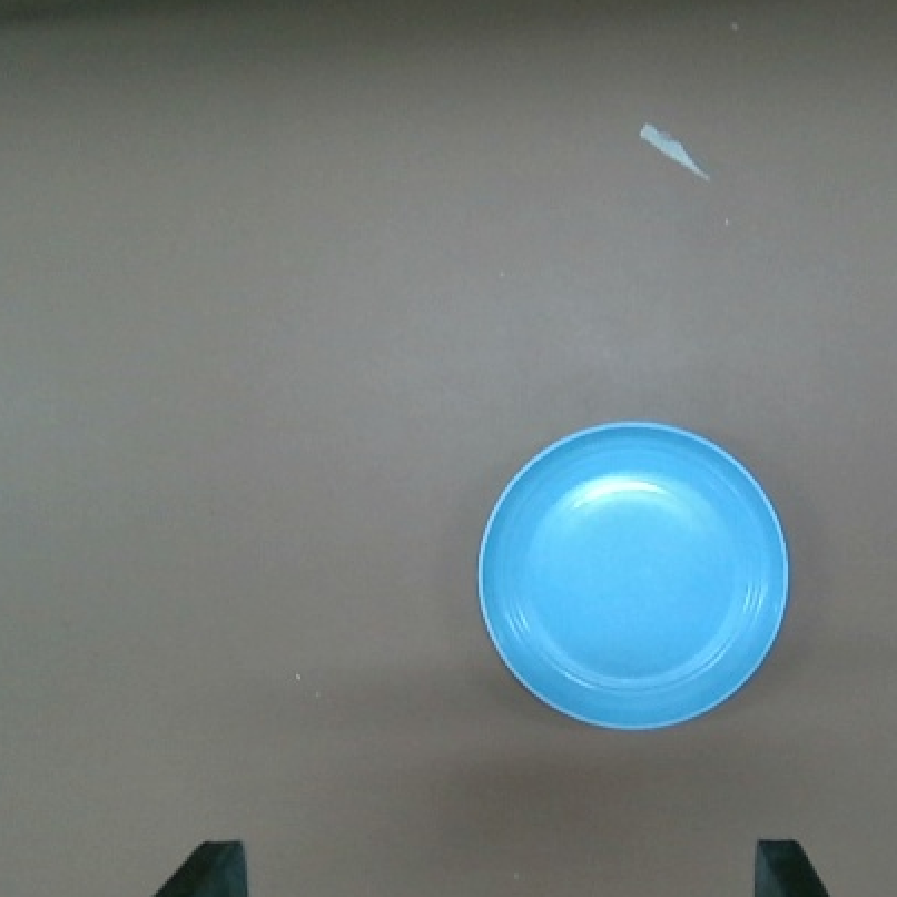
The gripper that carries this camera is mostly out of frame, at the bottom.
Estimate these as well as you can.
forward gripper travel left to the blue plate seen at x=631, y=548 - 409 mm
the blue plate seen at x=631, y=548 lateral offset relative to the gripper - 58 mm to the right
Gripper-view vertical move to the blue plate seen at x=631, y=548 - up
